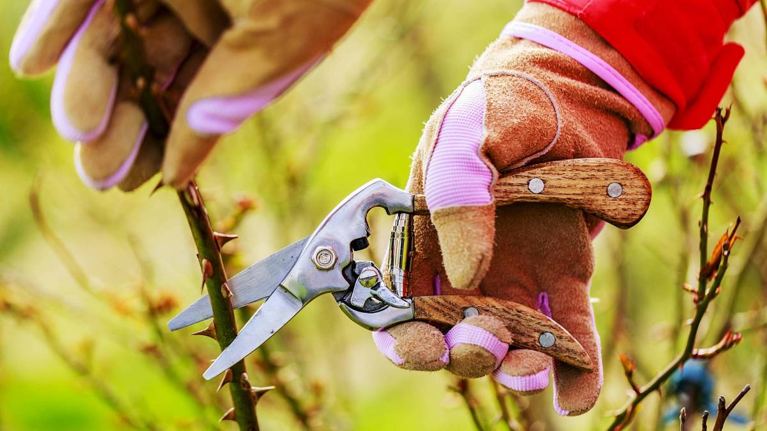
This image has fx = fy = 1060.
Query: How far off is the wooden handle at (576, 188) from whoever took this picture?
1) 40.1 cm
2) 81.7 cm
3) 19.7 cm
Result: 1
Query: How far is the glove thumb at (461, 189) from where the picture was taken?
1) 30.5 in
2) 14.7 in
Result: 2
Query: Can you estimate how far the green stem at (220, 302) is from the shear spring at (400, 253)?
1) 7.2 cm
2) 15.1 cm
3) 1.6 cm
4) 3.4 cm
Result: 1
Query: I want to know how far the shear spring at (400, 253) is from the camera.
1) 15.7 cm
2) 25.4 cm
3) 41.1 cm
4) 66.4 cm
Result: 3
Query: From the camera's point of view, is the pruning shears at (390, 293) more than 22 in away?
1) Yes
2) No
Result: 2
